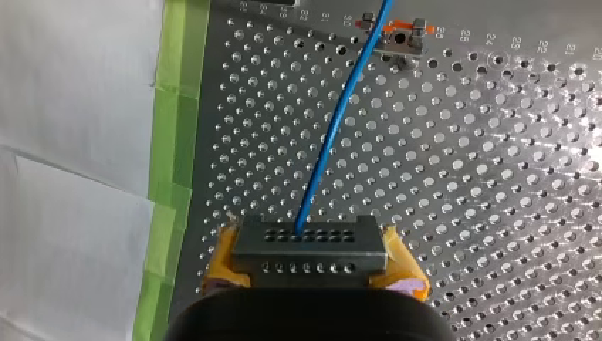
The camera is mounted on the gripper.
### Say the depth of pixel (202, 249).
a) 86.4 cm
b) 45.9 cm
b

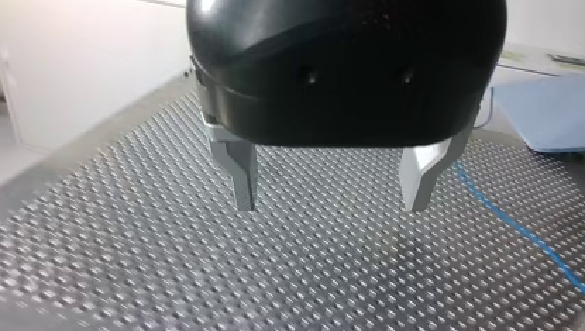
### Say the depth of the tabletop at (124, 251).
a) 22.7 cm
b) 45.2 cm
b

